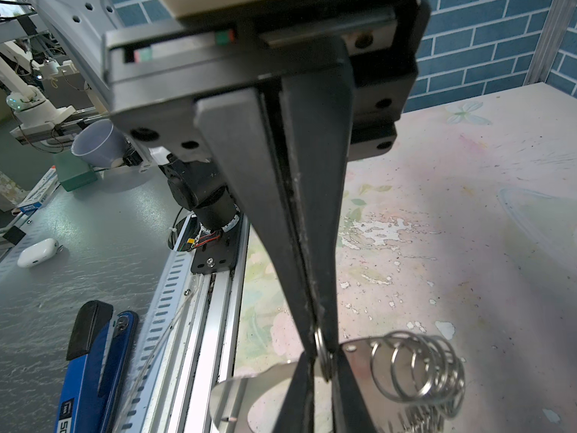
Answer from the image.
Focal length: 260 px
Q1. how far do the fingers have to go forward to get to the blue stapler at column 93, row 363
(in millimeters)
A1. 125 millimeters.

Q2. How far should you strafe to line up with the blue stapler at column 93, row 363 (millimeters)?
A2. 258 millimeters to the left.

Q3. What vertical offset, in the gripper frame, lies between the blue stapler at column 93, row 363 and the gripper's approach axis (millimeters)?
A3. 185 millimeters down.

